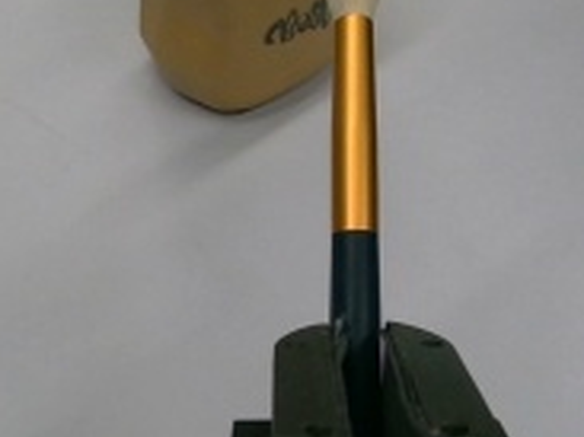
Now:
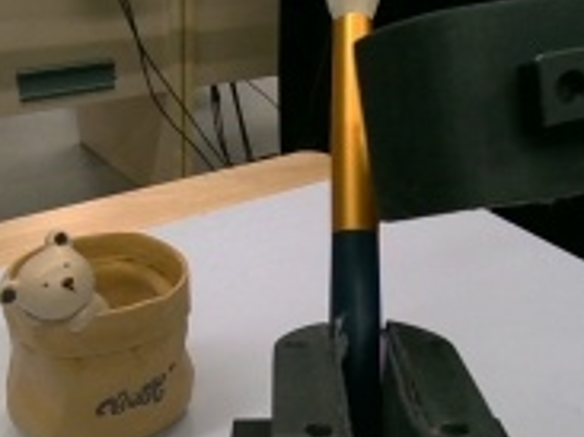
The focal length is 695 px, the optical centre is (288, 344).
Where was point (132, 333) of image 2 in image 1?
out of view
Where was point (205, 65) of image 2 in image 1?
out of view
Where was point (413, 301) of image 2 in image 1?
out of view
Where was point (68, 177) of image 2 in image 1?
out of view
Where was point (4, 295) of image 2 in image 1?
out of view
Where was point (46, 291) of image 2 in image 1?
out of view
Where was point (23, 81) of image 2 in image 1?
out of view
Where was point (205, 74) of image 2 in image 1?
out of view
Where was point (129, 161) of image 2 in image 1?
out of view
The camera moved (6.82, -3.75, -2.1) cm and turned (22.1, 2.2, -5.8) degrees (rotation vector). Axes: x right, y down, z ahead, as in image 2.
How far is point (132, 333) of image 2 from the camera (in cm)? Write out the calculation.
Same point in image 1: out of view, so can't triangulate
Depth by eye ≈ 27.9 cm
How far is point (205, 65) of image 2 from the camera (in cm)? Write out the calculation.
Same point in image 1: out of view, so can't triangulate
Depth by eye ≈ 161.4 cm
